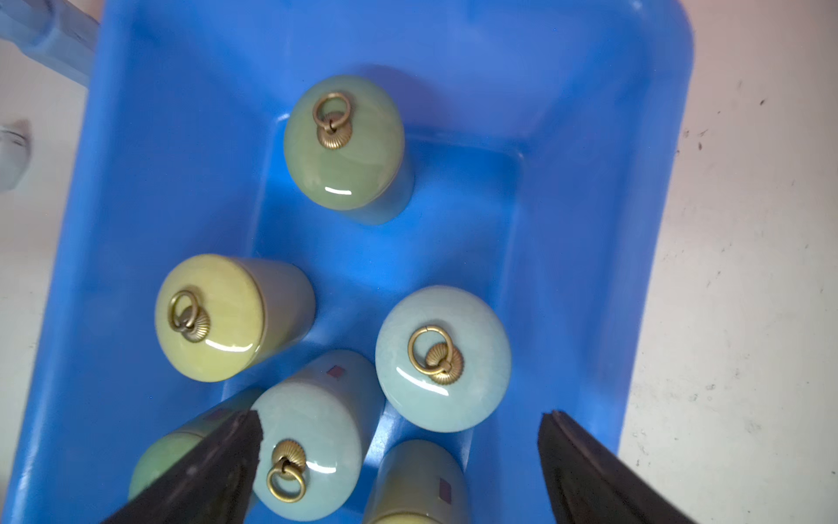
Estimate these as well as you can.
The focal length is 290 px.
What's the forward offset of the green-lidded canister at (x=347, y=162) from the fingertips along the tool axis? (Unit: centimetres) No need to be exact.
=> 13 cm.
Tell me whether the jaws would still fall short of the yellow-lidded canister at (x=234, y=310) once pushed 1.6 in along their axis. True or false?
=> True.
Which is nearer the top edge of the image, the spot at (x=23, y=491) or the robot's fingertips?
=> The robot's fingertips.
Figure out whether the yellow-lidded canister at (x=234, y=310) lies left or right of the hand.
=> Left.
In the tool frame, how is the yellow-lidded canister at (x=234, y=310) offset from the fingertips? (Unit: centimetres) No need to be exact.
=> 11 cm left, 2 cm down, 9 cm forward.
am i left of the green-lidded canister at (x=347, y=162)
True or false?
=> False.
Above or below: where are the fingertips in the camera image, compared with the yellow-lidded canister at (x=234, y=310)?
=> Below.
